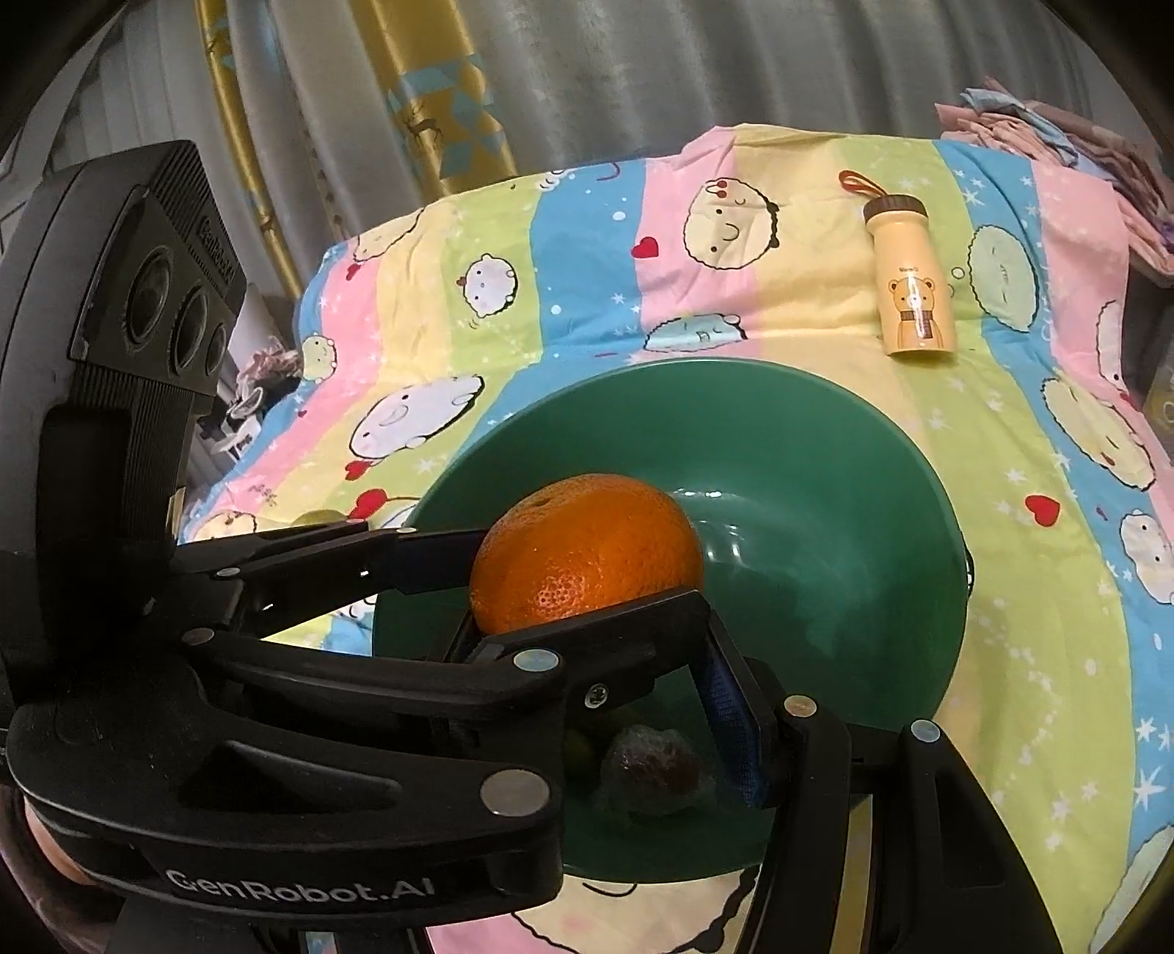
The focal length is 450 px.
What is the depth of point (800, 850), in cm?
4.2
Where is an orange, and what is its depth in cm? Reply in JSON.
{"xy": [593, 541], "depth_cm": 10.6}
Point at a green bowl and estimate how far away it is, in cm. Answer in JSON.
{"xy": [825, 521], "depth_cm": 18.4}
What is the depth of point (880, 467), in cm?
14.6
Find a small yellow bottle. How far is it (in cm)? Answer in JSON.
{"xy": [910, 282], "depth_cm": 25.8}
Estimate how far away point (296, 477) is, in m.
0.439
